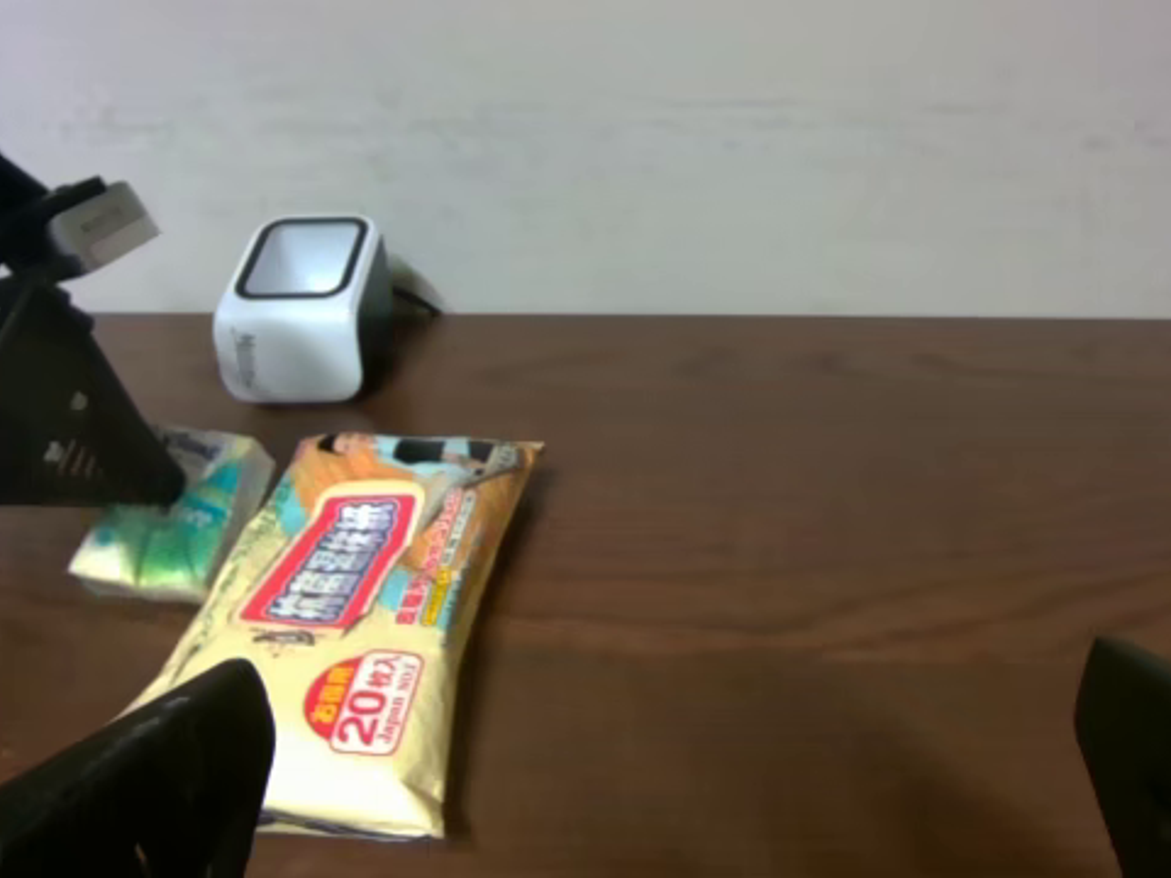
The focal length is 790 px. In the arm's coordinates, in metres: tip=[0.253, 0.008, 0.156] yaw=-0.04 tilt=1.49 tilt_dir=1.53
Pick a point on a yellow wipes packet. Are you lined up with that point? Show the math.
Yellow wipes packet: at (342, 598)
Going straight down, the gripper lands: below the image
Gap right in the image ≈ -0.118 m
Gap up in the image ≈ 0.157 m
Image right, in the arm's axes = (cos(yaw), sin(yaw)) = (cos(-0.04), sin(-0.04)) = (0.999, -0.040)
Image up, in the arm's axes = (-sin(yaw), cos(yaw)) = (0.040, 0.999)
Move = gap right × image right + gap up × image up = -0.118 × (0.999, -0.040) + 0.157 × (0.040, 0.999) = (-0.112, 0.162) m
Goal = tip + move = (0.253, 0.008) + (-0.112, 0.162) = (0.141, 0.170) m
Length of the move = √((-0.112)² + 0.162²) = 0.197 m
Lined up (within 0.02 m)? 0.197 ≥ 0.02, so no
